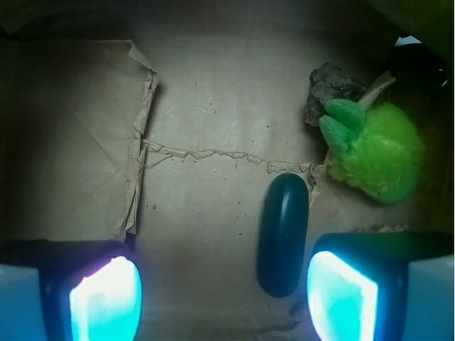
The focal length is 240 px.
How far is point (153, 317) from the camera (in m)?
0.143
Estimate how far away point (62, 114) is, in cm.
13.7
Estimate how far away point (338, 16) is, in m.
0.131
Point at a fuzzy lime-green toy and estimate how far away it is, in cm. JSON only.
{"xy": [375, 145], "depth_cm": 10.6}
